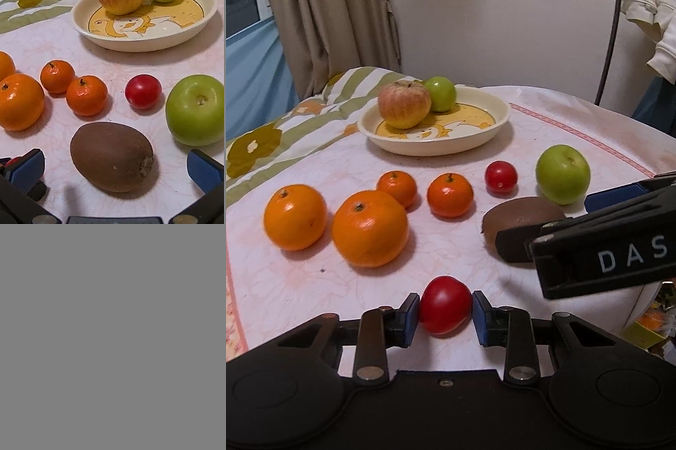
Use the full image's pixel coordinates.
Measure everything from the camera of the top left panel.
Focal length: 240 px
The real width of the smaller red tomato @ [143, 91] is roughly 33 mm.
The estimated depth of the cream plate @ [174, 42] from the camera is 247 mm.
